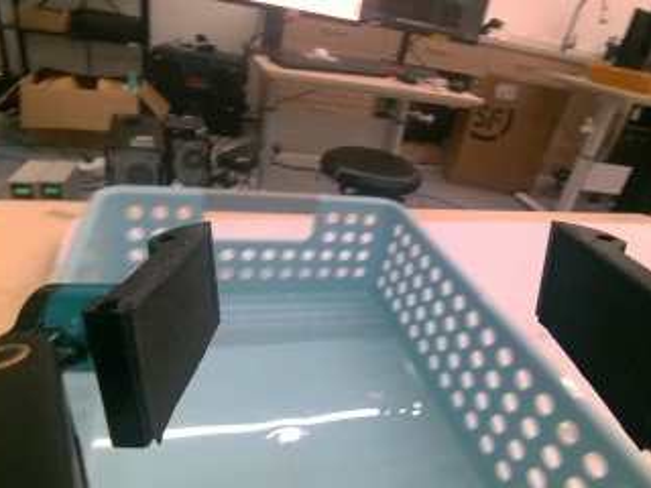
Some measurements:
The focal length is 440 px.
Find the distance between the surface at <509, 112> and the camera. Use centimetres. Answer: 249.5 centimetres
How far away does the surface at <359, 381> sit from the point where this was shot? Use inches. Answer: 11.2 inches
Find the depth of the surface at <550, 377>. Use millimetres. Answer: 204 millimetres
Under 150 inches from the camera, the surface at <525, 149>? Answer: yes
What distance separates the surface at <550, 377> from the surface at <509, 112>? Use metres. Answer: 2.613 metres
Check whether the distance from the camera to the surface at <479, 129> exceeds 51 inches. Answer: yes
